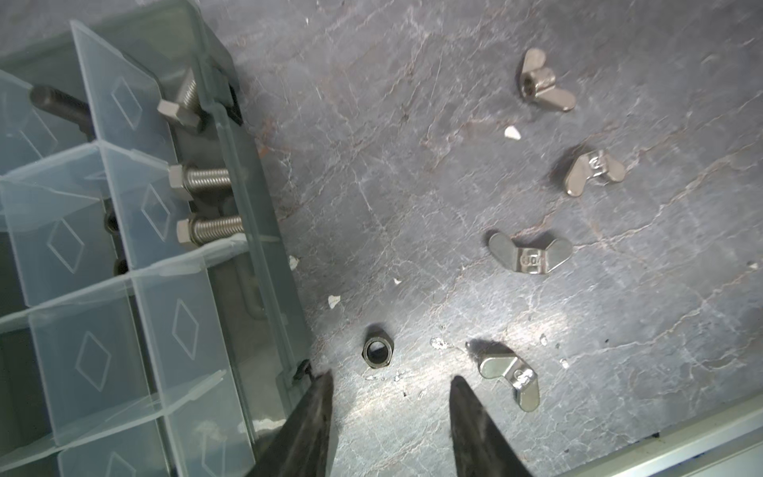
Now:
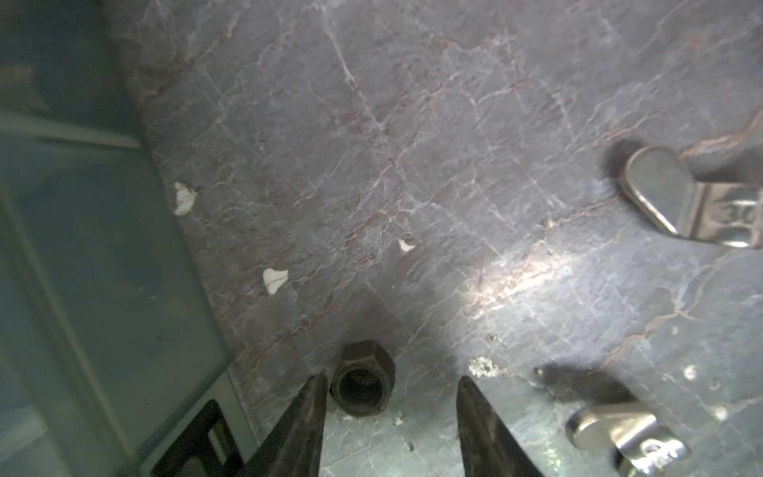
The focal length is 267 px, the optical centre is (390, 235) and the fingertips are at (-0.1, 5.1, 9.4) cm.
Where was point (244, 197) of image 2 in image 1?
[321, 261]
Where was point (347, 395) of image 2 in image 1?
[370, 356]
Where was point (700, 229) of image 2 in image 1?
[520, 267]
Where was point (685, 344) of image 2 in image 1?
[538, 326]
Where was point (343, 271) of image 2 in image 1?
[367, 295]
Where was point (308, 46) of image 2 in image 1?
[352, 197]
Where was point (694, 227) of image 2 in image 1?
[517, 266]
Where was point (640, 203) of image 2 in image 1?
[497, 257]
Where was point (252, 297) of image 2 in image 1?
[322, 310]
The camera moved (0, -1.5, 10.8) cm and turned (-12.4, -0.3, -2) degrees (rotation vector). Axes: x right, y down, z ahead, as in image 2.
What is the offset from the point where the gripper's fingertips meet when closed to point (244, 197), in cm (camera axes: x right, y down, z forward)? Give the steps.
Same point in image 1: (321, 261)
Lens distortion: small
Corrected for the turn = (321, 261) rotated by (12.4, 0.3, 2) degrees = (322, 201)
Shift in x = 322 - 244 = 78 px
Pixels from centre = 322 - 390 = -68 px
Depth = (focal length * move right - pixels from centre * move ahead) / shift = (267 * 0 - (-68) * 10.8) / 78 = (0 - (-734.4)) / 78 = 734.4 / 78 = 9.4 cm
Right of the camera = (x - centre x) * depth / focal length = (244 - 390) * 9.4 / 267 = -5.1 cm
Down from the camera = (y - centre y) * depth / focal length = (197 - 235) * 9.4 / 267 = -1.3 cm
Offset = (right, down, depth) - fingertips = (-5.1, -1.3, 9.4) - (-0.1, 5.1, 9.4) = (-5.0, -6.4, 0.0) cm
Is that point where the fingertips would close? no
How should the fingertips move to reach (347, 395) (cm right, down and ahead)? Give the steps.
Same point in image 1: (370, 356)
Lens distortion: small
Corrected for the turn = (370, 356) rotated by (12.4, 0.3, 2) degrees = (370, 291)
Shift in y = 291 - 395 = -104 px
Pixels from centre = 291 - 235 = 56 px
Depth = (focal length * move down - pixels from centre * move ahead) / shift = (267 * (-1.5) - 56 * 10.8) / (-104) = (-400.5 - 604.8) / (-104) = -1005.3 / (-104) = 9.7 cm
Right of the camera ~ -1.6 cm
Down from the camera ~ 5.4 cm
Offset = (right, down, depth) - fingertips = (-1.6, 5.4, 9.7) - (-0.1, 5.1, 9.4) = (-1.5, 0.3, 0.3) cm
Is that point where the fingertips would close? yes
